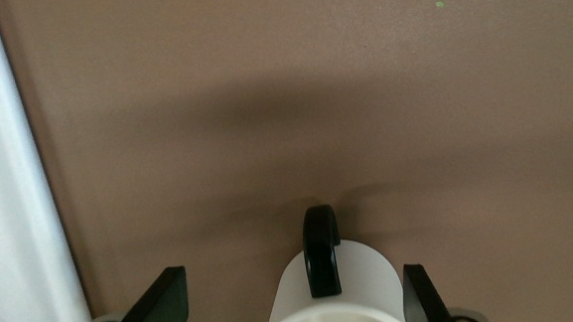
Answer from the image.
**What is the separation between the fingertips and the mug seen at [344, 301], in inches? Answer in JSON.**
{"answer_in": 1.8}

